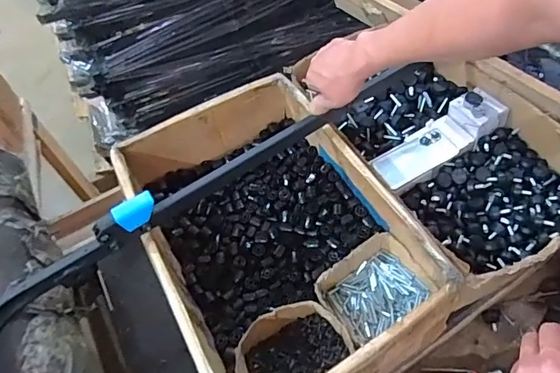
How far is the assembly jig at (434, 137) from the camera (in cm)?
87.4
